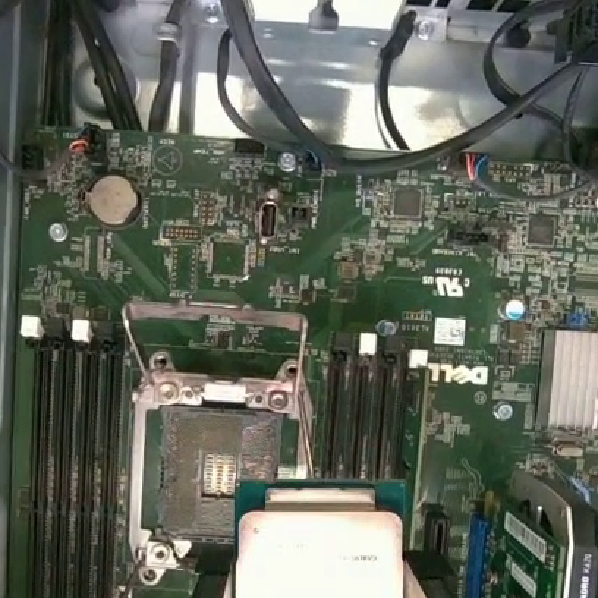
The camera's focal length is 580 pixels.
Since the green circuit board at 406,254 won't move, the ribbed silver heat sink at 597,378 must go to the left in the image to meet it.
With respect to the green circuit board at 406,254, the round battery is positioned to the left in the frame.
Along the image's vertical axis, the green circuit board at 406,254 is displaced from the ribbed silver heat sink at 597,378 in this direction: up.
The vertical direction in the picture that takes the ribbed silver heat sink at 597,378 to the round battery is up.
